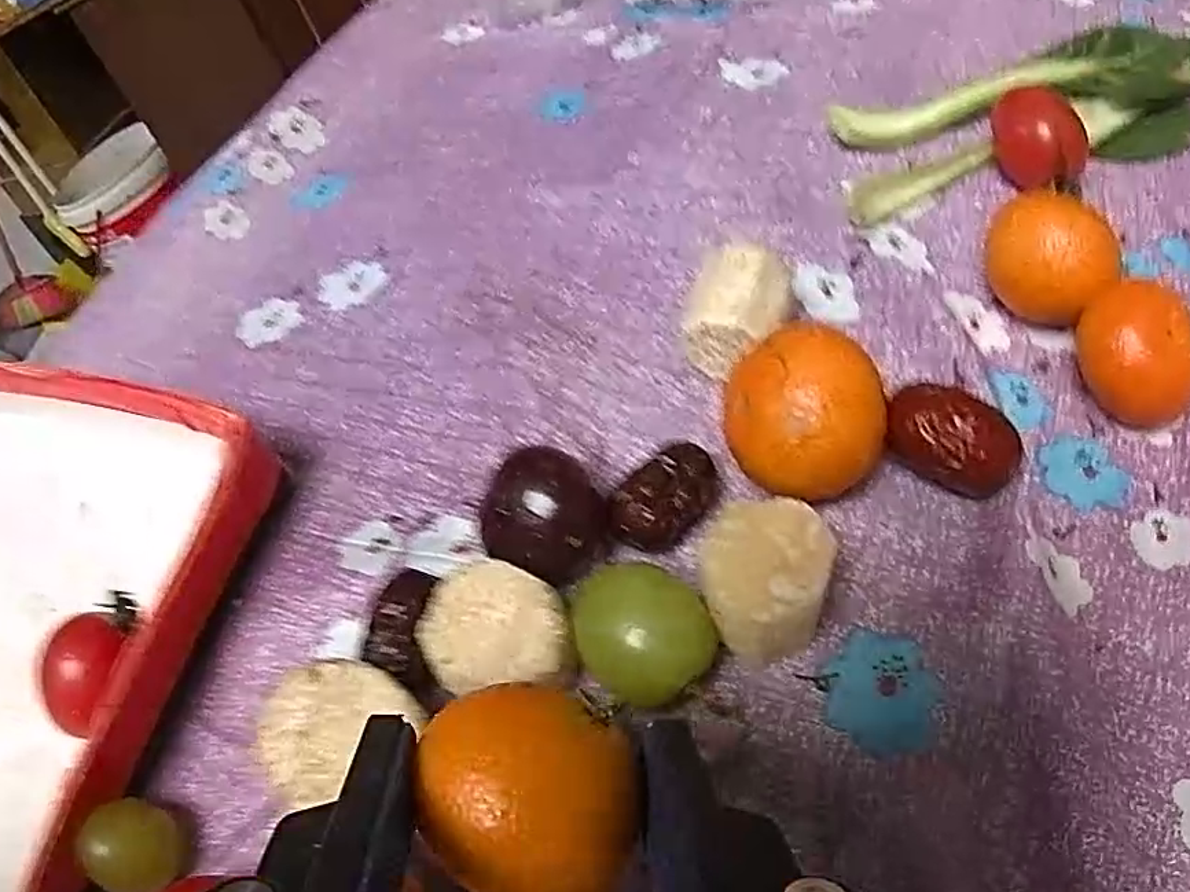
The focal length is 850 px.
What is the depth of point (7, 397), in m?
0.266
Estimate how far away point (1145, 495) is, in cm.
15.1
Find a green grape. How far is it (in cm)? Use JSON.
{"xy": [647, 642], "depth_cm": 15.4}
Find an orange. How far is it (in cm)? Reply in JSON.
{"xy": [808, 413], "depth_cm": 15.8}
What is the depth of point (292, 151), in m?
0.342
